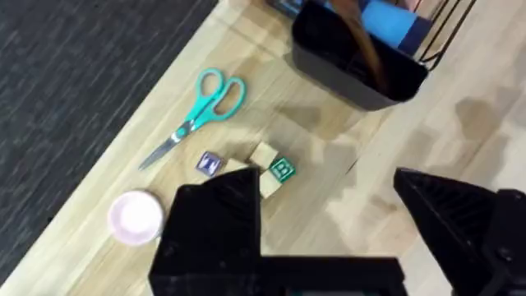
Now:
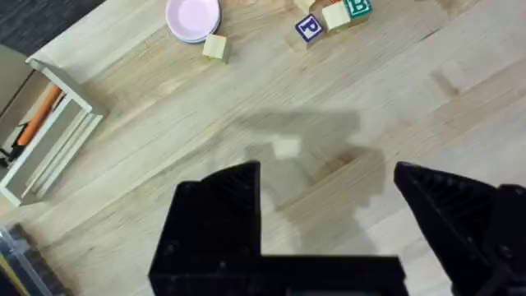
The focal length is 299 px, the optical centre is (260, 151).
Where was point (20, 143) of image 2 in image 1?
out of view
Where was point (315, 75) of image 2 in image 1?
[268, 233]
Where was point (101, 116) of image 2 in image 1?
out of view
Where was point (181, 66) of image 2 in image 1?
[141, 266]
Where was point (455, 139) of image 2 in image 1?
[408, 249]
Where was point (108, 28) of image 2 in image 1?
[56, 252]
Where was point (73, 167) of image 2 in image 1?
out of view
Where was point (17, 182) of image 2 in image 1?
out of view
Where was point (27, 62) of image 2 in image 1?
out of view
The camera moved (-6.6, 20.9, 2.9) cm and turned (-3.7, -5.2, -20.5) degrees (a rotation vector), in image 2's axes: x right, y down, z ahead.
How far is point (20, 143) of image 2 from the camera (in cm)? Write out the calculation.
In image 1: out of view, so can't triangulate
Depth ≈ 46.3 cm
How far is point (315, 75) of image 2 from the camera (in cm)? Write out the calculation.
In image 1: (268, 233)
Lens distortion: small
Without the rotation = (268, 233) rotated by (3.7, 5.2, 20.5) degrees = (269, 216)
Disparity in y = 216 - 75 = 141 px
Pixels from centre = 216 - 151 = 65 px
Depth = (focal length × move down - pixels from centre × move ahead) / disparity = (299 × 20.9 - 65 × 2.9) / 141 = (6249.1 - 188.5) / 141 = 6060.6 / 141 = 43.0 cm
